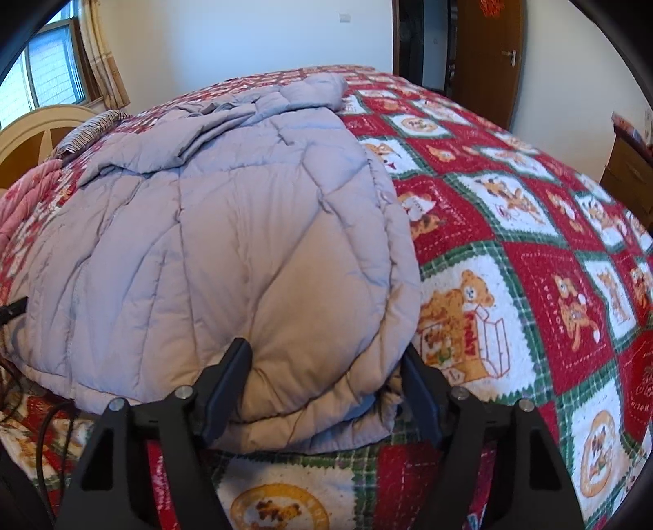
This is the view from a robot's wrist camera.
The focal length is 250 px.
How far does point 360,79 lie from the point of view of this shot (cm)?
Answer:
approximately 57.5 centimeters
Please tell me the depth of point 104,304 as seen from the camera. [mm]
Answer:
approximately 109 millimeters
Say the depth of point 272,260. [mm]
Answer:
approximately 117 millimeters
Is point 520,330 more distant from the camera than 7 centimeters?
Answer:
yes
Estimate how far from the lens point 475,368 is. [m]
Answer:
approximately 0.088 meters
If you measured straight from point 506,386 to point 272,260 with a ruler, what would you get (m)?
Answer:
approximately 0.123 meters
